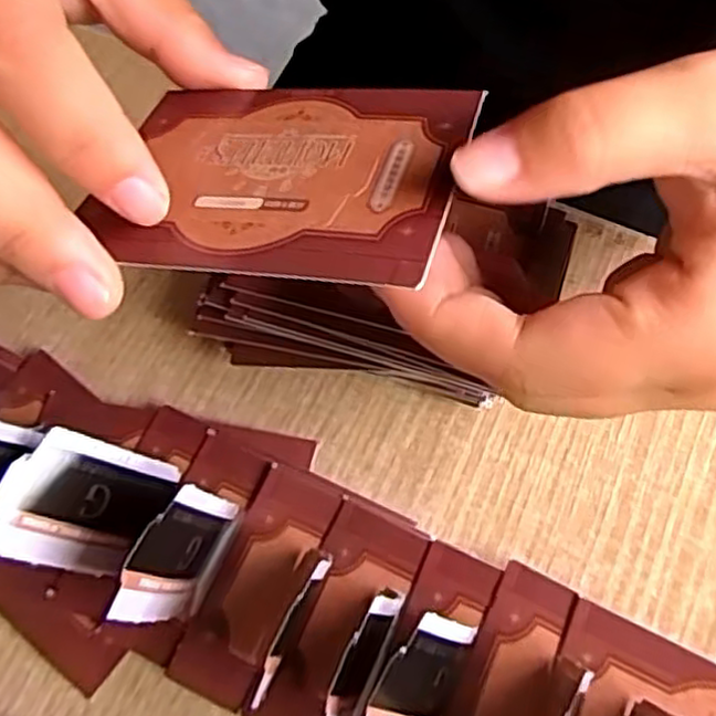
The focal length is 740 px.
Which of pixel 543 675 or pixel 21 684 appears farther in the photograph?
pixel 21 684

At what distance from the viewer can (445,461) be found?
0.23 m

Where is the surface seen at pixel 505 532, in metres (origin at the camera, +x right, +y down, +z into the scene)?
(0.043, 0.046, 0.217)

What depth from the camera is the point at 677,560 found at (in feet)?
0.67

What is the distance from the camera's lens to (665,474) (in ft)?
0.69

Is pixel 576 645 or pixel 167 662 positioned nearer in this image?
pixel 576 645

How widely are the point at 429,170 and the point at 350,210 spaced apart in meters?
0.02

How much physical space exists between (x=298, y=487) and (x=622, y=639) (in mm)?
93

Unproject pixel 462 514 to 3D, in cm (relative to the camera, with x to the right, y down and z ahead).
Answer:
(3.2, 4.1, 22.1)

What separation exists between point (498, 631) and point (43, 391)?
152mm

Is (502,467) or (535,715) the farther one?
(502,467)

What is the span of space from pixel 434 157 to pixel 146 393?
142 mm

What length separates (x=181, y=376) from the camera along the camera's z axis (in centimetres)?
25.3

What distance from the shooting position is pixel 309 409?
0.785 ft

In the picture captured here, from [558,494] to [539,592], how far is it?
2.7cm

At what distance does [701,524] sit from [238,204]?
15.0 centimetres

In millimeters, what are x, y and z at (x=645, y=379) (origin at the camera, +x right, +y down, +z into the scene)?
(54, 3, 133)

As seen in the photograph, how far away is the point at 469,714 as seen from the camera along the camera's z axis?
7.86 inches

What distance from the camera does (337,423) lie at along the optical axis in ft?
0.77

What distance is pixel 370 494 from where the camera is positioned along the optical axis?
22.9 cm

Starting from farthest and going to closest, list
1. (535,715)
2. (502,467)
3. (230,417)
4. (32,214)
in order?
1. (230,417)
2. (502,467)
3. (535,715)
4. (32,214)

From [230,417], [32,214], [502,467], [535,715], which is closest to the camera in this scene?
[32,214]

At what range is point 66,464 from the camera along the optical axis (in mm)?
208
